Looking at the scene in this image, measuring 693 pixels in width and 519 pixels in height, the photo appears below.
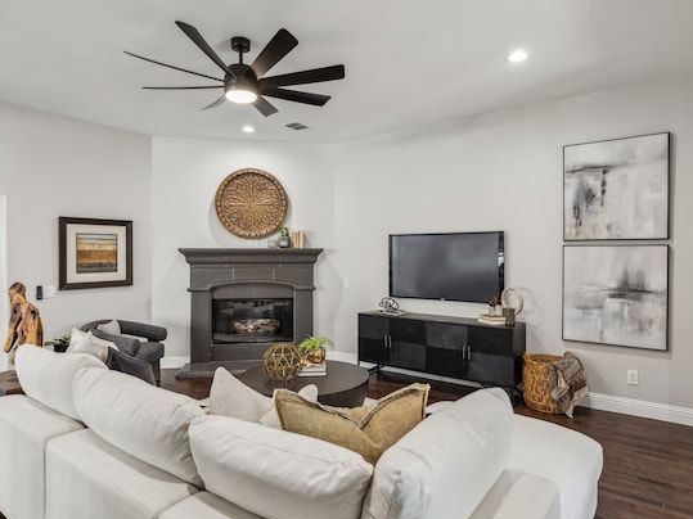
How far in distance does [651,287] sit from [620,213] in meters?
0.64

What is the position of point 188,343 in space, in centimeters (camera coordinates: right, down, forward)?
(-189, 100, 540)

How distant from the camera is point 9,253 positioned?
4.18 meters

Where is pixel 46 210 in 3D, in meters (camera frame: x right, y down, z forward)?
(-2.96, -0.49, 4.43)

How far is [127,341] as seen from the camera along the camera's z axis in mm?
3984

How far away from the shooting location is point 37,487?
73.9 inches

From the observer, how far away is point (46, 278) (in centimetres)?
445

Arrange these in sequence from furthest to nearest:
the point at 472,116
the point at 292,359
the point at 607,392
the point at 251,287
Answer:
the point at 251,287 > the point at 472,116 > the point at 607,392 > the point at 292,359

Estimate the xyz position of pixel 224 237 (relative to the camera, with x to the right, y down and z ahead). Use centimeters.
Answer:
(-150, -28, 554)

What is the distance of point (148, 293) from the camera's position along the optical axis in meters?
5.32

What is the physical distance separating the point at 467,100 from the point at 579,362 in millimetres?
2535

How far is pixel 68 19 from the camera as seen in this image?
2.71 meters

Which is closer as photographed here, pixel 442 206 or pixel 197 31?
pixel 197 31

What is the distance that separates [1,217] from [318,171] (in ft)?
11.0

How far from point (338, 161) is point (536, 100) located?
2423 millimetres

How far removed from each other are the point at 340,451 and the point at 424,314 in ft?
12.6

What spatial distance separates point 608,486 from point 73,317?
4830mm

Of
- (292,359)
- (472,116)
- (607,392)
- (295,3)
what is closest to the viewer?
(295,3)

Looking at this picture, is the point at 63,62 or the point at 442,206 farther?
the point at 442,206

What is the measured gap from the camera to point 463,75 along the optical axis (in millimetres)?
3574

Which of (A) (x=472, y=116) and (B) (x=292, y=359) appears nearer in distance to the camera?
(B) (x=292, y=359)

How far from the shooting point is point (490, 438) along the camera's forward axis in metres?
1.42

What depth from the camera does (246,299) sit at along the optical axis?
5562 mm
